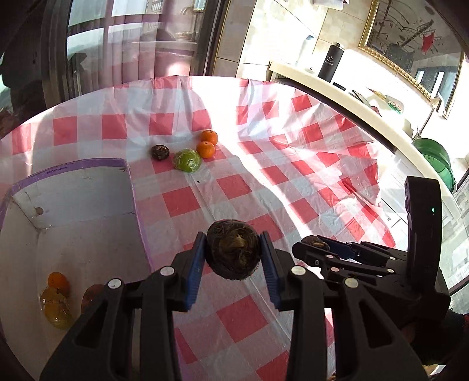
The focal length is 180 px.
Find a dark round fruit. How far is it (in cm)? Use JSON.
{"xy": [232, 249], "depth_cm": 10.2}
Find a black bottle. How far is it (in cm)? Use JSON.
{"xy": [330, 63], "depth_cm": 53.2}
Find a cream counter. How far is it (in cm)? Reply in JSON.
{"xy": [351, 97], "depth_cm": 50.3}
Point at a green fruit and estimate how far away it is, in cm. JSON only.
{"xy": [187, 159], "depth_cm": 35.2}
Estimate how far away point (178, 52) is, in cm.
50.2
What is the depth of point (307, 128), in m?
0.496
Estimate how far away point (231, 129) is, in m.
0.479
